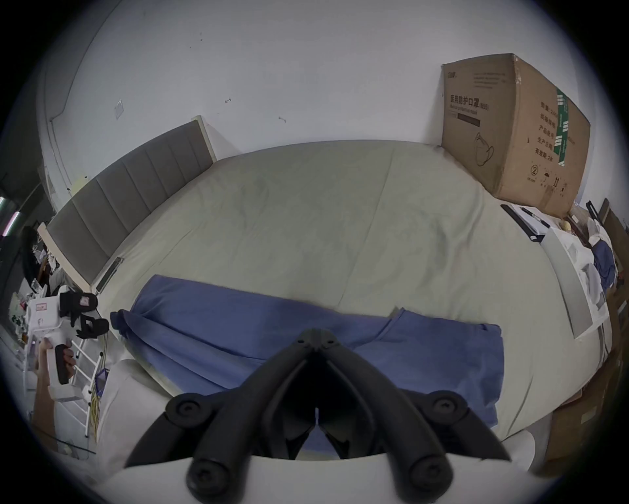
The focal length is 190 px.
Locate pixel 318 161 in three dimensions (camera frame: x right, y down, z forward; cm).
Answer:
(1.7, -35.8, 67.9)

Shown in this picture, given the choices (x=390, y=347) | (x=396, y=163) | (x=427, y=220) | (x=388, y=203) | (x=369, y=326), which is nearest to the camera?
(x=390, y=347)

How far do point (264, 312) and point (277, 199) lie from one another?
0.34m

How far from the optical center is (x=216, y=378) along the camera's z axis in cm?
18.0

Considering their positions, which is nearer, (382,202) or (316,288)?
(316,288)

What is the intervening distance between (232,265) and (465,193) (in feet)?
2.11

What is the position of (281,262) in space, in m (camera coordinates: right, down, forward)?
(-0.058, 0.017, 0.330)

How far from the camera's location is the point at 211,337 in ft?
0.75

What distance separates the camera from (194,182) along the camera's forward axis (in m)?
0.86

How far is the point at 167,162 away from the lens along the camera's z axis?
0.76 metres

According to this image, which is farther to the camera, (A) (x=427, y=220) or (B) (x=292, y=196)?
(B) (x=292, y=196)

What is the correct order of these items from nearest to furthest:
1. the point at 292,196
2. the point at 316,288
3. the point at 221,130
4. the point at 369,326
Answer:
1. the point at 369,326
2. the point at 316,288
3. the point at 292,196
4. the point at 221,130

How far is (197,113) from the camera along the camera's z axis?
0.90 meters

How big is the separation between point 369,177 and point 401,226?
24.7 cm

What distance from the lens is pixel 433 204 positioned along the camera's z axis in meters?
0.39

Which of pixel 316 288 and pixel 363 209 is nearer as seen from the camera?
pixel 316 288

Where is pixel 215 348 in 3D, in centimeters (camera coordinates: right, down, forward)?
(-13.9, 13.4, 21.5)

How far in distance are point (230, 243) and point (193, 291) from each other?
137mm

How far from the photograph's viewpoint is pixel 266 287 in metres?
0.29

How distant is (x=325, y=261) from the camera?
31.6 centimetres

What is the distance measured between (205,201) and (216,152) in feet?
2.72

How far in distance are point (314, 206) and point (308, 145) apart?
65.5cm

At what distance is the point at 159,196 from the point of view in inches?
29.80
